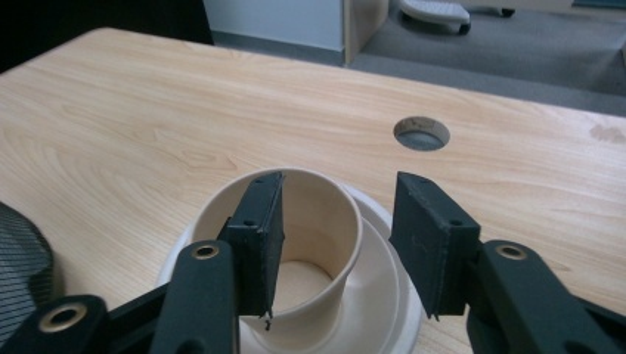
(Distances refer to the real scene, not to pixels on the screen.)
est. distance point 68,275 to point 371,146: 25 cm
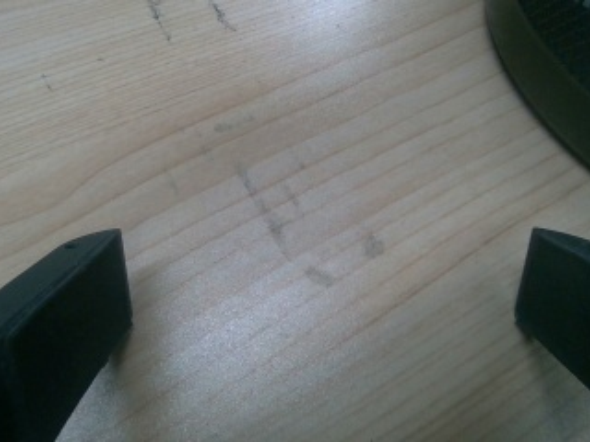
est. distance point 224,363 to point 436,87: 11 cm
